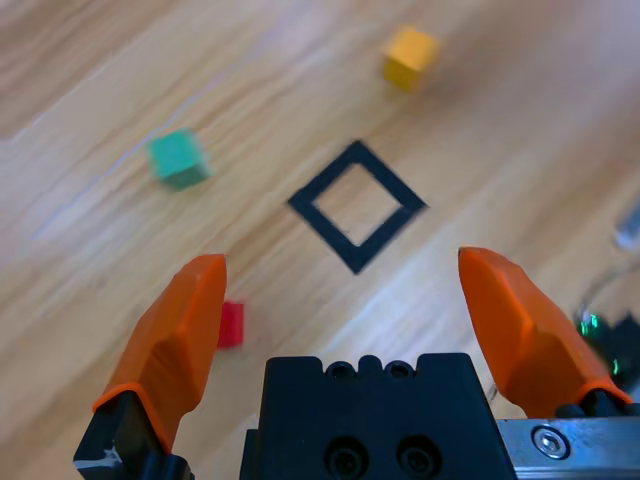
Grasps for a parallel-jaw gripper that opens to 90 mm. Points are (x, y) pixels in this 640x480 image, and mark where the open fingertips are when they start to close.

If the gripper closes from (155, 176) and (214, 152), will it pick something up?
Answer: Yes

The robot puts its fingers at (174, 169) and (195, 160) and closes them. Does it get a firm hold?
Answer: No

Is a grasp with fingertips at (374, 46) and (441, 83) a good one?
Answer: Yes

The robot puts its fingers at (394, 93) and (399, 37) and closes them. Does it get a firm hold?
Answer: Yes

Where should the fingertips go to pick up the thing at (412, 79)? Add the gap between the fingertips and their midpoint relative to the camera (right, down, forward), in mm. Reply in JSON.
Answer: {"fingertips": [[382, 52], [431, 79]], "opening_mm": 60, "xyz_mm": [93, -188, 414]}

